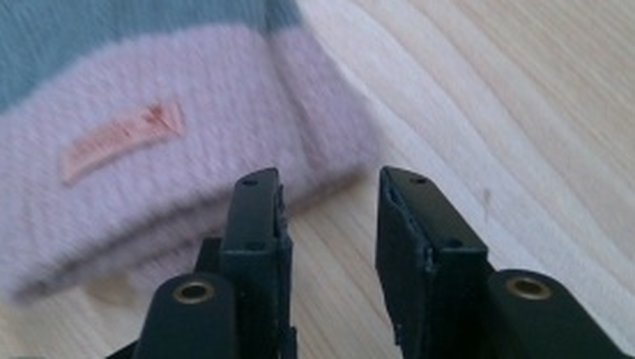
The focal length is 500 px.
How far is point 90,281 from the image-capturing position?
0.461 feet

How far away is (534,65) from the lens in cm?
16.6

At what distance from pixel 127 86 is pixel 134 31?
0.075 ft

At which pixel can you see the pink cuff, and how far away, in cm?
[148, 162], 12.8 cm

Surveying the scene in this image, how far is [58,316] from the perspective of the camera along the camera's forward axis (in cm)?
13.8

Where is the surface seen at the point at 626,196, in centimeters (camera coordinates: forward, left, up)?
(15.4, -9.2, -0.5)

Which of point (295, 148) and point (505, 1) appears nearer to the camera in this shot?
point (295, 148)

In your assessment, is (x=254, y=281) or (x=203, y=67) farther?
(x=203, y=67)

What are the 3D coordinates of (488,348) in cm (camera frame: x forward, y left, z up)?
(7.3, -2.4, -2.4)

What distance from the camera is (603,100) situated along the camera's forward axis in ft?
0.54

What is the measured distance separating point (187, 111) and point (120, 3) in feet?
0.17

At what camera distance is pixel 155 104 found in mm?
135

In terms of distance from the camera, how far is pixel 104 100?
0.14 m

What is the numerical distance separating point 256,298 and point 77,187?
3.07 inches

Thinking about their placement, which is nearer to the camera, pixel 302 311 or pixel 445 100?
pixel 302 311

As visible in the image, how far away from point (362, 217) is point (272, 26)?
7.0 cm

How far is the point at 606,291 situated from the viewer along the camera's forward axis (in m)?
0.15

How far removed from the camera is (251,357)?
7.5cm
